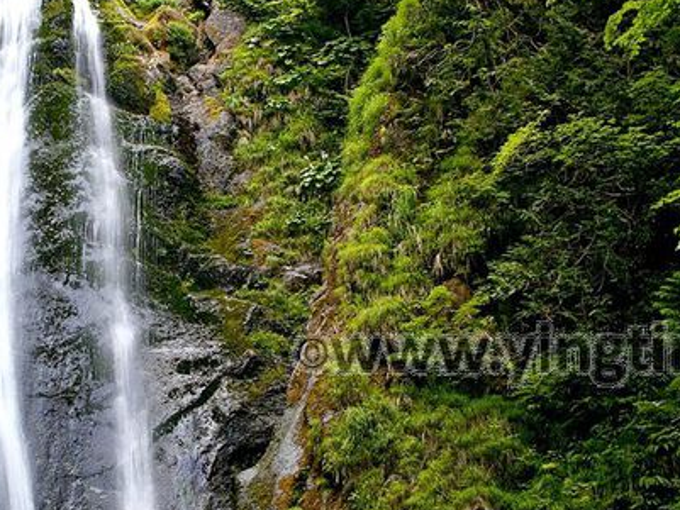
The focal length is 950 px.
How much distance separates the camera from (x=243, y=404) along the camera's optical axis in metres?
10.2

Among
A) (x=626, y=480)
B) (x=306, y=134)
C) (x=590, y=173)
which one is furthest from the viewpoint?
(x=306, y=134)

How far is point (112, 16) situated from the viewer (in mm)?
15361

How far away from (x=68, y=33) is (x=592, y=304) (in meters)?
9.87

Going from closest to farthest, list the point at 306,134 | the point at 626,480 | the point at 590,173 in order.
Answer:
the point at 626,480, the point at 590,173, the point at 306,134

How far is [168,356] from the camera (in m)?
10.9

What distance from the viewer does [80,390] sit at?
10.5 meters

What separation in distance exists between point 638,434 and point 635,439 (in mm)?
47

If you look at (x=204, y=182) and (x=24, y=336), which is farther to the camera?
(x=204, y=182)

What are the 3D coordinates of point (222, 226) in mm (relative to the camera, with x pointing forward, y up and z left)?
(12582, 379, 1556)

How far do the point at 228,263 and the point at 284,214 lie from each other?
0.94 metres

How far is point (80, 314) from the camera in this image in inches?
443

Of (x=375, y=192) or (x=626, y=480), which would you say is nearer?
(x=626, y=480)

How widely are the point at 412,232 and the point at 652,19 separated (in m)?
3.04

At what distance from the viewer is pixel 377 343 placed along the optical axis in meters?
9.17

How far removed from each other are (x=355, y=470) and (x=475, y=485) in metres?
1.07

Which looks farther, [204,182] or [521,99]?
[204,182]

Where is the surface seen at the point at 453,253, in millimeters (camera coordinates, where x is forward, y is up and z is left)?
(9449, -3, -1017)

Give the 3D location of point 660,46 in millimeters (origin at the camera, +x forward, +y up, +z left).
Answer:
(9832, 1891, -2859)

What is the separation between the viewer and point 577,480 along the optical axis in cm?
767

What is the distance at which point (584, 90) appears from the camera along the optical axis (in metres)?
10.0

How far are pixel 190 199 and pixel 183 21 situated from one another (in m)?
4.47

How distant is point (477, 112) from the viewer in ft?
34.8
